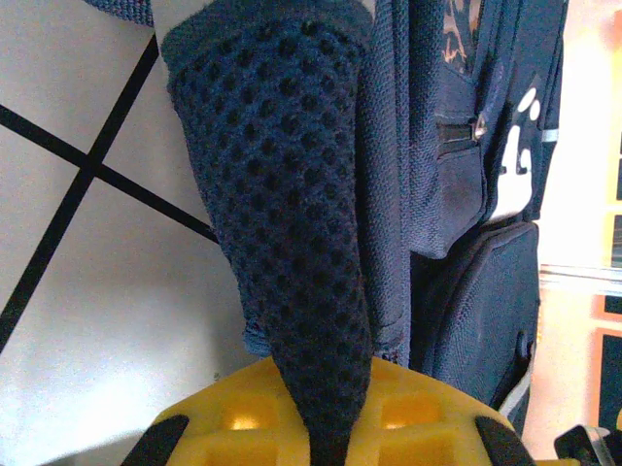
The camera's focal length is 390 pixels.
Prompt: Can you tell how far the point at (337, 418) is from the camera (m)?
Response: Measured from the camera, the point at (337, 418) is 0.062 metres away.

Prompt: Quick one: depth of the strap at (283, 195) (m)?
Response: Along the camera's viewing axis, the strap at (283, 195) is 0.058 metres out.

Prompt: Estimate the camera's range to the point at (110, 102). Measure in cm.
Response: The point at (110, 102) sits 10.2 centimetres from the camera.

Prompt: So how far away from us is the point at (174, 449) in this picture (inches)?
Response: From the viewpoint of this photo, the point at (174, 449) is 2.2 inches away.

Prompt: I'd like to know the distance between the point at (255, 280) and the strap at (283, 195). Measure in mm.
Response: The point at (255, 280) and the strap at (283, 195) are 15 millimetres apart.

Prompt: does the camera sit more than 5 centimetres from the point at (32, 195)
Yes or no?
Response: yes

